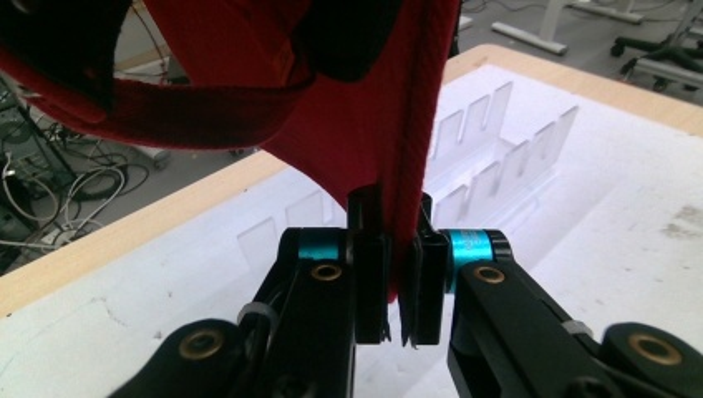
Input: Hey, which is nearer the camera, the point at (2, 131) or the cap at pixel (349, 106)?
Output: cap at pixel (349, 106)
Input: How much extra distance from the camera does the point at (640, 57) have compared with the point at (163, 237) in feet? A rough figure will do. Leave out the unit.
Output: 5
Input: Is the point at (120, 151) nearer than 10 feet to the camera or not? Reply YES or NO.
Output: YES
